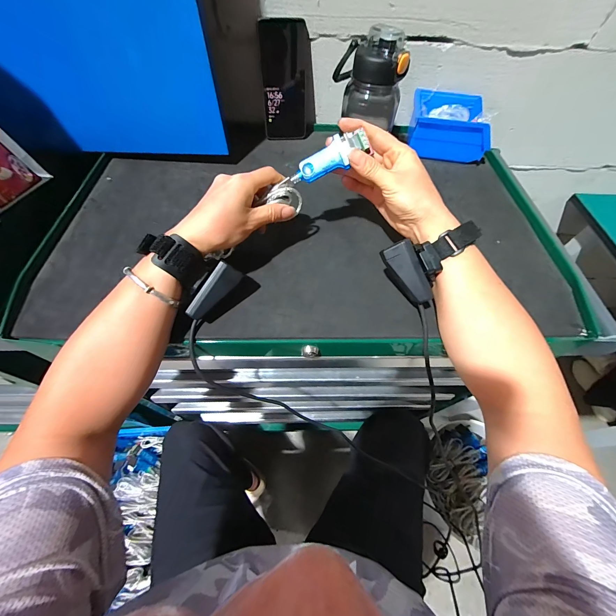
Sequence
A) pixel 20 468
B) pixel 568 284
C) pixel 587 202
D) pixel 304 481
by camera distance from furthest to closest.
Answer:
pixel 304 481, pixel 587 202, pixel 568 284, pixel 20 468

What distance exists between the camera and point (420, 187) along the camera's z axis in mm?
289

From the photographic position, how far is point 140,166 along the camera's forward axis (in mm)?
453

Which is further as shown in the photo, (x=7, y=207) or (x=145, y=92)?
(x=145, y=92)

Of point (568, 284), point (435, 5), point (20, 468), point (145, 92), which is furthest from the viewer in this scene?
point (145, 92)

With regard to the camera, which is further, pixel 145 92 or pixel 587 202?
pixel 587 202

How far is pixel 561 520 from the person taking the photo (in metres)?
0.185

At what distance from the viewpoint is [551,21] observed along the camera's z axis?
442 mm

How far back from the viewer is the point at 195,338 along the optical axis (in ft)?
0.992

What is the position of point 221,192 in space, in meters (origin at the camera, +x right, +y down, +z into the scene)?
(-0.087, -0.117, 0.276)

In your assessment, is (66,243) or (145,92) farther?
(145,92)

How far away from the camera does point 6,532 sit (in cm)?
18.2

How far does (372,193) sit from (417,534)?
58.9 centimetres

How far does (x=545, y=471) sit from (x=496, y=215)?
35.5 cm

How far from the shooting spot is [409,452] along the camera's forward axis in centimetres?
56.2

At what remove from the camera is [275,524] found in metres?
0.941

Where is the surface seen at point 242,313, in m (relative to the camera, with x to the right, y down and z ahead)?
(-0.076, 0.006, 0.316)

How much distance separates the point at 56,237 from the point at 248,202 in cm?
29.2

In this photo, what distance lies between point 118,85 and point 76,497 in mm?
692

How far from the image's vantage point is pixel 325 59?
466 mm

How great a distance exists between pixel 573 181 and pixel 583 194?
49 millimetres

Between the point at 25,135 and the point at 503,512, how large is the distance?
705 mm

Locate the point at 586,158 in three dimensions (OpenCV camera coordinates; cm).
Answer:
(63.4, -33.9, 62.0)
